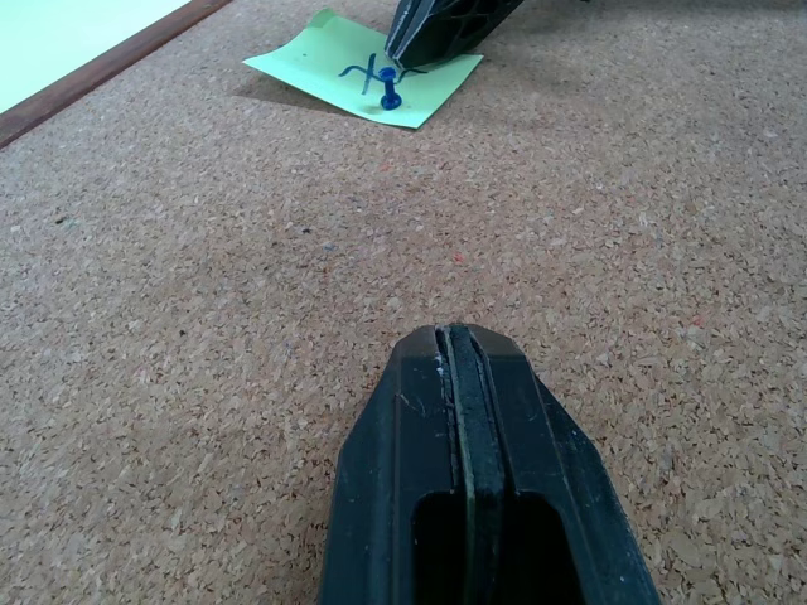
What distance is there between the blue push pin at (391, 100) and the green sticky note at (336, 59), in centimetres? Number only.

4

